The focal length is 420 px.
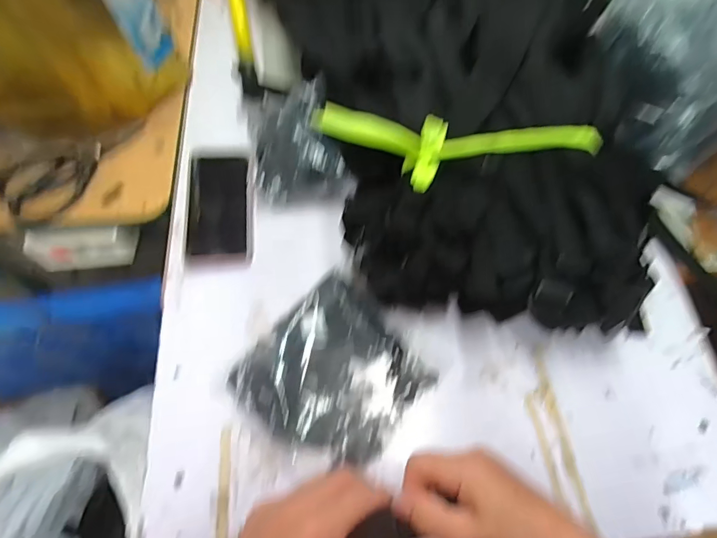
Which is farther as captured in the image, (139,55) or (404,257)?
(139,55)

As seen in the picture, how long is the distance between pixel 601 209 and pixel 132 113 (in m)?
0.595

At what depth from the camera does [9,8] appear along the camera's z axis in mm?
443

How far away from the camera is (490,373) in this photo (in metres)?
0.444

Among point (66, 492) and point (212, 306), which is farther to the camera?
point (66, 492)

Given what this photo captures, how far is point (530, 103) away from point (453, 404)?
32.9cm

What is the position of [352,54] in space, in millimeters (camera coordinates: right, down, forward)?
(-5, -280, 548)

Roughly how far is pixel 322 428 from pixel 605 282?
0.314 m

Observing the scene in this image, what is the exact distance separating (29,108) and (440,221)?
1.915 feet

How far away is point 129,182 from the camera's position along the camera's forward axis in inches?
22.09

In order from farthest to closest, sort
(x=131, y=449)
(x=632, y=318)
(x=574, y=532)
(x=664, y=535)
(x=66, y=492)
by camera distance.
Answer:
(x=66, y=492), (x=131, y=449), (x=632, y=318), (x=664, y=535), (x=574, y=532)

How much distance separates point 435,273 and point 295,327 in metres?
0.164

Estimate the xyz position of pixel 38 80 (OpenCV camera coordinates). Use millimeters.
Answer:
(-408, -243, 589)

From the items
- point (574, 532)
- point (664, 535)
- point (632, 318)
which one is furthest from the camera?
point (632, 318)

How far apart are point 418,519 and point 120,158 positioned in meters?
0.555

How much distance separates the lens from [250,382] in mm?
445

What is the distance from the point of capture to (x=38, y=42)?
0.481 m

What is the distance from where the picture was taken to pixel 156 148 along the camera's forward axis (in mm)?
583

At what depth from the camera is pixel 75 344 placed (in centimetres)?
79.5

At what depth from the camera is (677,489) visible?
0.379 meters

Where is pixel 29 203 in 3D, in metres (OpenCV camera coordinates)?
(-0.387, -0.078, 0.544)

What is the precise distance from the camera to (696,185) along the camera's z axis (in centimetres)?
49.9

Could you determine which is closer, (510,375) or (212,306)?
(510,375)
